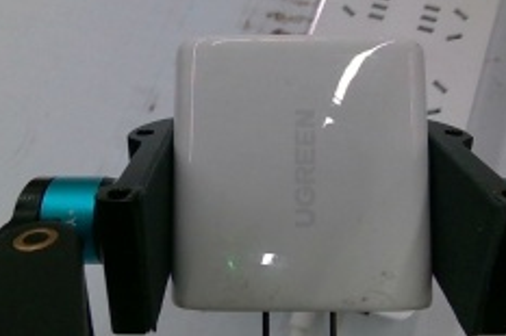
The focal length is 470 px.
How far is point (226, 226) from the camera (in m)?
0.088
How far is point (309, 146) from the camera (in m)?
0.088
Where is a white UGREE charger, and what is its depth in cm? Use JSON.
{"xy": [300, 122], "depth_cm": 8.8}
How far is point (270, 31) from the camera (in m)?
0.279
